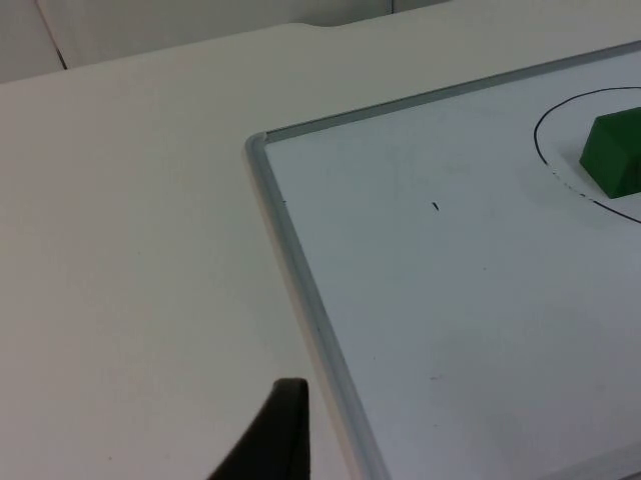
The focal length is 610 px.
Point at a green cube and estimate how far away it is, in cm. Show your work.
Position in the image: (611, 159)
Edges: (610, 114), (610, 197)
Span in pixels = 197 − 114 = 83 px
Real span ≈ 6.7 cm
Depth = focal length × real span / span in pixels = 610 × 6.7 / 83 = 49.2 cm
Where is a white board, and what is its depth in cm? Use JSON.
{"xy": [477, 284], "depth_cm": 46.3}
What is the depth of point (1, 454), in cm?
39.8
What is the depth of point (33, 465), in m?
0.391
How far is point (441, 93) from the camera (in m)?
0.623
